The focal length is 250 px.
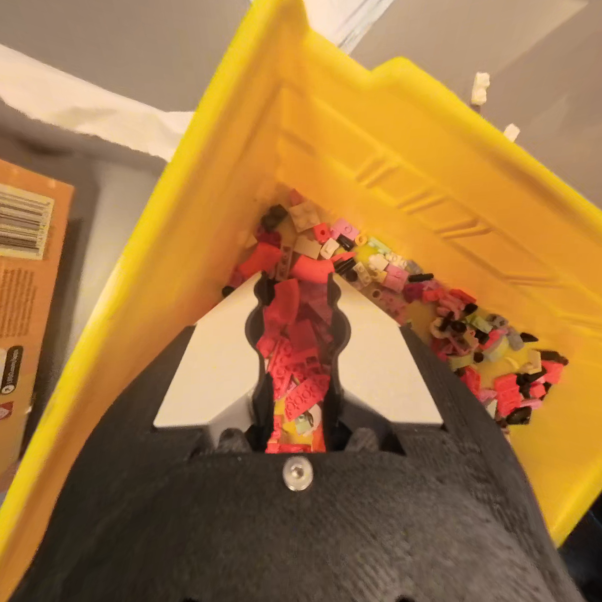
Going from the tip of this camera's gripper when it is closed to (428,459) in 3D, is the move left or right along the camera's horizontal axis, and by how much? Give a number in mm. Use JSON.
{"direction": "right", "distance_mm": 28}

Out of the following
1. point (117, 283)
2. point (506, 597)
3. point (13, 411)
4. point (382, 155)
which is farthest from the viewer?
point (13, 411)

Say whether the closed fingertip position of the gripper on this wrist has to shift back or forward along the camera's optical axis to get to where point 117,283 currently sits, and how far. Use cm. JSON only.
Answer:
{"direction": "back", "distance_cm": 8.9}

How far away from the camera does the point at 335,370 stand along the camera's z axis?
77 millimetres

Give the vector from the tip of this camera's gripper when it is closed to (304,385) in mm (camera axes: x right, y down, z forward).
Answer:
(2, 73, 21)

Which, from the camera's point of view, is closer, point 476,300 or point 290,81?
point 290,81

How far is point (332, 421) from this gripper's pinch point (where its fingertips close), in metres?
0.103

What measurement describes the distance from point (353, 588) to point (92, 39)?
0.242 m

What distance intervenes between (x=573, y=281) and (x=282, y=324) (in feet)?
0.470

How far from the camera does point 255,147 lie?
0.301 feet

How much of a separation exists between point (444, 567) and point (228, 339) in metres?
0.074

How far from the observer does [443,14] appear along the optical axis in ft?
0.509

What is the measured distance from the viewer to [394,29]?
0.154 meters

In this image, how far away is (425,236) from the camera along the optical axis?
0.134m

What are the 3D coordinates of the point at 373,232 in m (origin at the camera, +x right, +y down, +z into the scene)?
(0.046, -0.044, 0.161)

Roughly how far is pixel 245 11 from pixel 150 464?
0.717ft

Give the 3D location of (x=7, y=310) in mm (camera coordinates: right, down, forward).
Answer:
(-151, 5, 130)

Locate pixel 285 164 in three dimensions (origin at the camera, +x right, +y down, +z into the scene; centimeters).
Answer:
(-0.8, -7.2, 13.2)

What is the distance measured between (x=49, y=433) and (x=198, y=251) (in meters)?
0.067

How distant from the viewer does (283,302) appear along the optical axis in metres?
0.157

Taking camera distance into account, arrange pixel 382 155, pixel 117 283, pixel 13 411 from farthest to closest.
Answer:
pixel 13 411 → pixel 382 155 → pixel 117 283

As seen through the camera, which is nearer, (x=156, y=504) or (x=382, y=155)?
(x=156, y=504)

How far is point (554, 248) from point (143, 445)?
14.6 centimetres

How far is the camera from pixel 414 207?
113 millimetres

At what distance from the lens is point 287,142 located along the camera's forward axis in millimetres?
113

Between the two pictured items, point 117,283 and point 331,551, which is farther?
point 117,283
